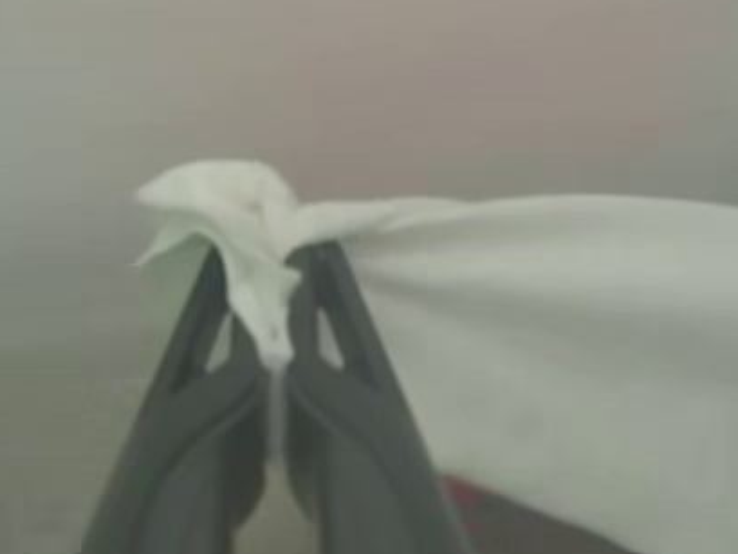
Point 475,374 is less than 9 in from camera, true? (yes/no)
Yes
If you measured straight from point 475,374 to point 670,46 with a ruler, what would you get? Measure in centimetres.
43.5 cm
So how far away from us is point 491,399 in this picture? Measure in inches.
5.1 in
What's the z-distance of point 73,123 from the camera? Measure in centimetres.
45.5 cm
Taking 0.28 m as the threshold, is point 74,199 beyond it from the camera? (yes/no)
Yes
